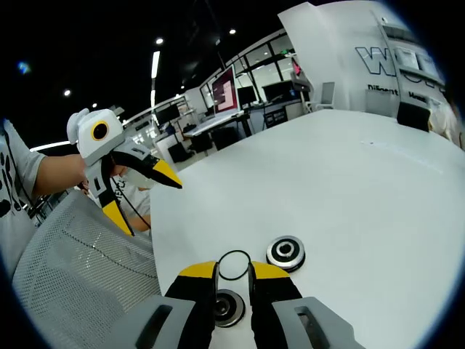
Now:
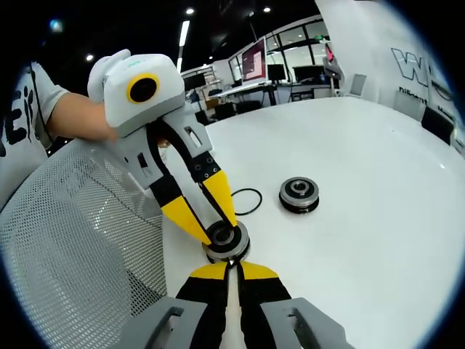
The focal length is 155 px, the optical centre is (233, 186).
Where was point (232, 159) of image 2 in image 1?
[214, 213]
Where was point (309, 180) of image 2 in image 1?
[294, 238]
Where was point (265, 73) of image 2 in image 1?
[236, 102]
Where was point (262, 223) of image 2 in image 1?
hidden
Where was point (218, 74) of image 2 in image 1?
[191, 103]
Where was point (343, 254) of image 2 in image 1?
[333, 303]
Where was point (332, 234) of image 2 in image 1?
[321, 286]
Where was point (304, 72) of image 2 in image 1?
[274, 90]
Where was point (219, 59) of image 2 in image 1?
[190, 88]
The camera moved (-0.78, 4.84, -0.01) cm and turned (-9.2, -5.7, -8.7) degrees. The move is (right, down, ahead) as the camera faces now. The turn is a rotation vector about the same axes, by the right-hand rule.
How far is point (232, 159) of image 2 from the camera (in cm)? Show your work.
Same point in image 1: (214, 213)
Lens distortion: small
With the camera's turn undone = (214, 213) rotated by (9.2, 5.7, 8.7) degrees = (228, 186)
Shift in y = 186 − 159 = 27 px
Pixels from centre = 186 − 186 = 0 px
Depth = (focal length × move down − pixels from centre × move ahead) / shift = (155 × 4.84 − 0 × (-0.01)) / 27 = (750.2 − 0) / 27 = 750.2 / 27 = 27.8 cm
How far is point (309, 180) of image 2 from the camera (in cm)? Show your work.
Same point in image 1: (294, 238)
Lens distortion: too large to triangulate
Depth ≈ 14.9 cm
